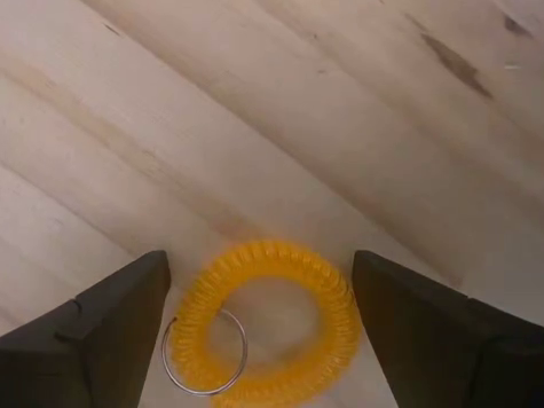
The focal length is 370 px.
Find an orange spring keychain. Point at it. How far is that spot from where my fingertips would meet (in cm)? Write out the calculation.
Where the fingertips would meet: at (261, 268), depth ≈ 10.9 cm
Orange spring keychain: at (286, 385), depth ≈ 10.3 cm
Forward = object depth - fingertip depth = 10.3 - 10.9 = -0.6 cm
Right of the fingertips ≈ 0.7 cm
Down from the fingertips ≈ 3.2 cm
Distance = √(forward² + right² + down²) = √((-0.6)² + 0.7² + 3.2²) = 3.3 cm
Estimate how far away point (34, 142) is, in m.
0.097
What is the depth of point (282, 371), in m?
0.104
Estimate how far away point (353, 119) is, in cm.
9.8
